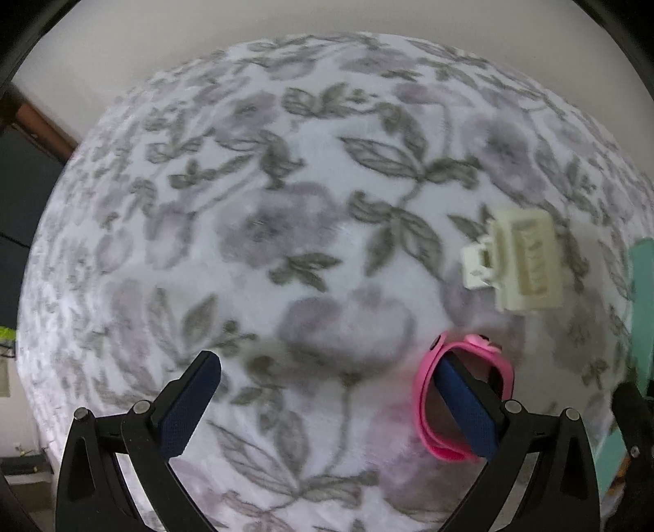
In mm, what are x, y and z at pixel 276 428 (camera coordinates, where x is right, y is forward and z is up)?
(-26, 113, -76)

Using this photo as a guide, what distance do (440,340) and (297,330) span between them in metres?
0.070

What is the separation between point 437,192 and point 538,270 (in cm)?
7.2

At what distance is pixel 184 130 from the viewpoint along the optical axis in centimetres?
18.3

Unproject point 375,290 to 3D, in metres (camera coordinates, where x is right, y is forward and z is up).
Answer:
(0.024, 0.123, -0.005)

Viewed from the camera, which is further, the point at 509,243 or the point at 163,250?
the point at 163,250

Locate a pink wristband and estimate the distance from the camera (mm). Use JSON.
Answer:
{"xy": [423, 393], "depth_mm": 97}

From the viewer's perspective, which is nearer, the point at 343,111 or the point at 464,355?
the point at 464,355

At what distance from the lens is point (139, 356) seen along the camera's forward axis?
0.133 meters

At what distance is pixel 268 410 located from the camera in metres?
0.116

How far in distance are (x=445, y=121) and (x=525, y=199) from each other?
0.077 metres

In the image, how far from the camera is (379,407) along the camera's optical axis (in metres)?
0.109

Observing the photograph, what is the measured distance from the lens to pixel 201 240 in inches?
5.72

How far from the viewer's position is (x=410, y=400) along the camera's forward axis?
0.352 ft

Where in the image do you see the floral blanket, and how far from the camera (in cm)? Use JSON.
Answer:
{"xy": [286, 246], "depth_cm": 13.5}

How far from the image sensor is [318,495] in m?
0.100

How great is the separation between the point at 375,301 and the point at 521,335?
8.6cm

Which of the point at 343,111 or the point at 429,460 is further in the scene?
the point at 343,111

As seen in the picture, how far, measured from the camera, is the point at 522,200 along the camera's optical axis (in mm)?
120
